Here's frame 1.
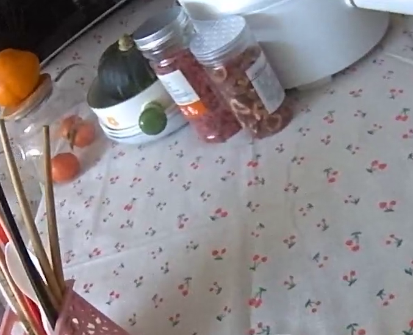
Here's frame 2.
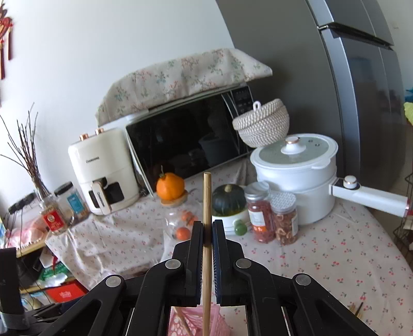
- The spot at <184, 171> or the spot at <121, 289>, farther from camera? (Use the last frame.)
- the spot at <184, 171>
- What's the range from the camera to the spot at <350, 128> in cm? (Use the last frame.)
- roughly 48.5 centimetres
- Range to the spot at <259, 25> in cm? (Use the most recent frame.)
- roughly 61.9 centimetres
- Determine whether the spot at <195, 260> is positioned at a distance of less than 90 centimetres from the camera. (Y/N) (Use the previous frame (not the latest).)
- Y
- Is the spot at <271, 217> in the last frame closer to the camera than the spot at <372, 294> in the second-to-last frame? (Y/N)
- N
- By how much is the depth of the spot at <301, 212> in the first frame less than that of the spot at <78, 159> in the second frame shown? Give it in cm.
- 19.4 centimetres
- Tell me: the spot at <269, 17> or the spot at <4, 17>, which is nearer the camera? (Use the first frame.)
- the spot at <269, 17>
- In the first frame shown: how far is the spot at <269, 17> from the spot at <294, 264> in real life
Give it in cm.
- roughly 23.6 centimetres
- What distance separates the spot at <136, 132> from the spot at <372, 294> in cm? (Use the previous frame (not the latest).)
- roughly 34.6 centimetres
